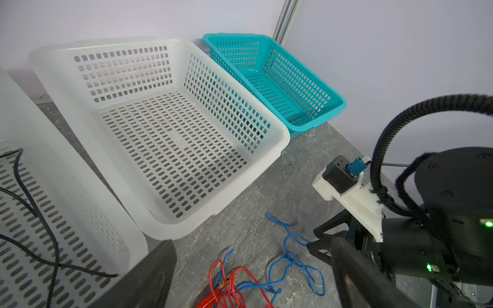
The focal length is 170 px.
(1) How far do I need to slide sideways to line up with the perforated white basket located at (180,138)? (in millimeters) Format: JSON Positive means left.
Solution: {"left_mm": 139}
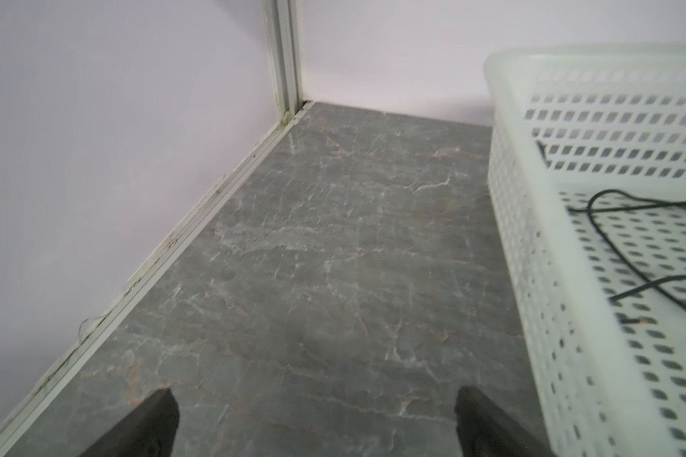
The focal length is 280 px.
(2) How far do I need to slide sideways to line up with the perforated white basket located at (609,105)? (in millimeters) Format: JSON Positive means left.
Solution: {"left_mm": -256}
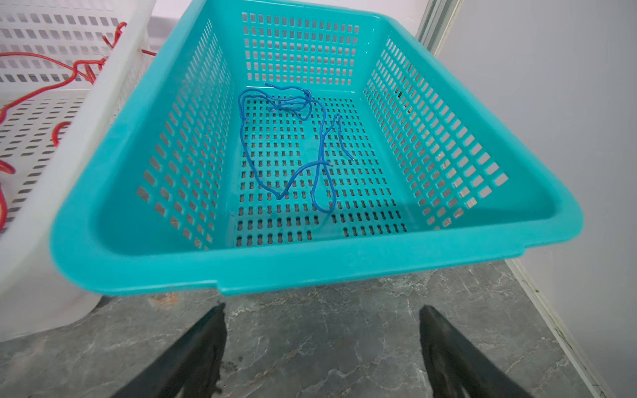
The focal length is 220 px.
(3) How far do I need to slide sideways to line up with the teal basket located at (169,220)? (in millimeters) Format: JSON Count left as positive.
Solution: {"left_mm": 89}
